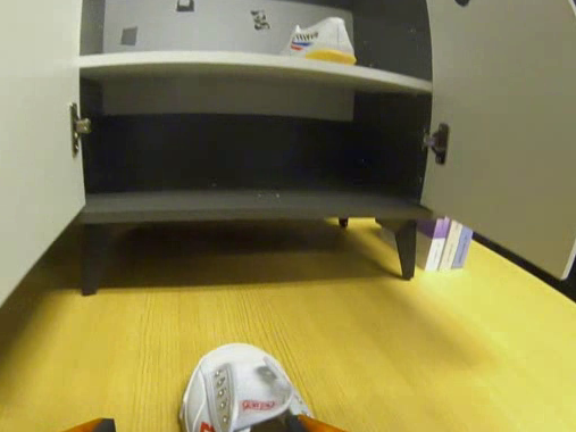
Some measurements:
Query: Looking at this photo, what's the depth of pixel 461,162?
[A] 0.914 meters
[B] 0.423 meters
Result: B
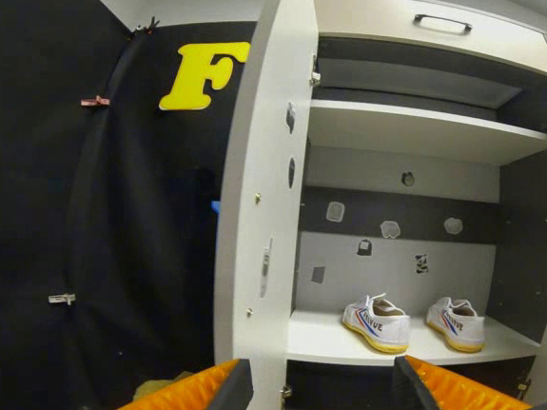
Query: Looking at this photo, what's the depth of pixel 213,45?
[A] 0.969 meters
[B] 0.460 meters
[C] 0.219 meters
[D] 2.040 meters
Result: A
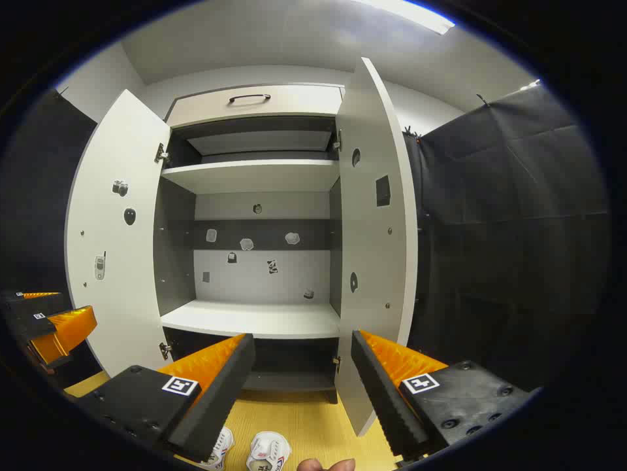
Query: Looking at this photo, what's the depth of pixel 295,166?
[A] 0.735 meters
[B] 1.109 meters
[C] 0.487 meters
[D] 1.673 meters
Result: C
